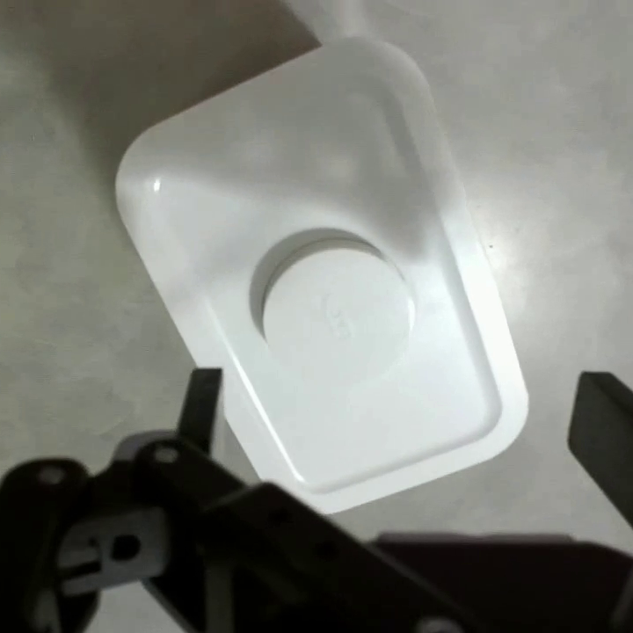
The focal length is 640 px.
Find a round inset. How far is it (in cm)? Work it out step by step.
Pixel: (338, 310)
Edge pixels: (284, 261), (389, 366)
Size in pixels = sqrt((389 - 284)^2 + (366 - 261)^2) = 148 px
True size ≈ 5.3 cm
Distance = focal length * true size / size in pixels = 640 * 5.3 / 148 = 22.9 cm
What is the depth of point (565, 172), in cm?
37.2
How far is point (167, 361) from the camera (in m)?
0.419
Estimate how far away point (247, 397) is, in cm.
24.0
